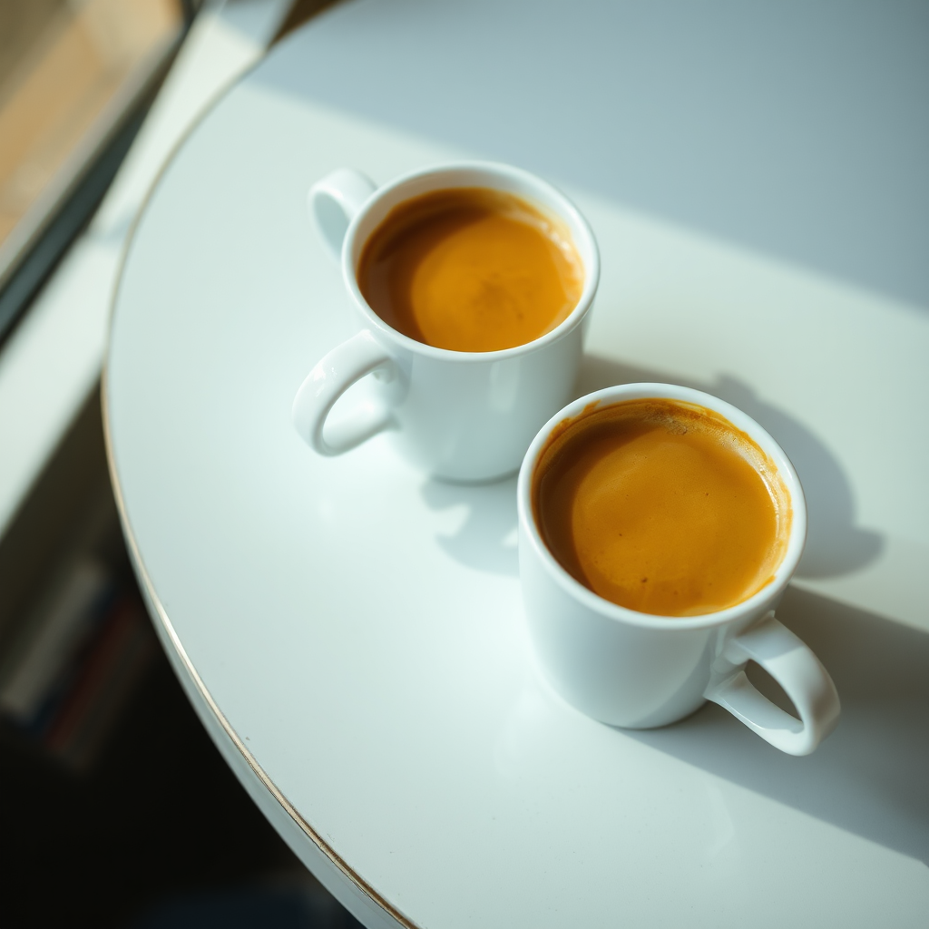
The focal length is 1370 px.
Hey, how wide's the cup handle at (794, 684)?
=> around 2.9cm
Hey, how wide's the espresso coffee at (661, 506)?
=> around 6.1cm
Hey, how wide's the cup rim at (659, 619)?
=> around 6.4cm
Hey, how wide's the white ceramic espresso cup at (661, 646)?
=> around 7.0cm
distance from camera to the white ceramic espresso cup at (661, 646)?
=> around 29.1cm
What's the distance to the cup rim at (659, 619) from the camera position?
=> around 28.8cm
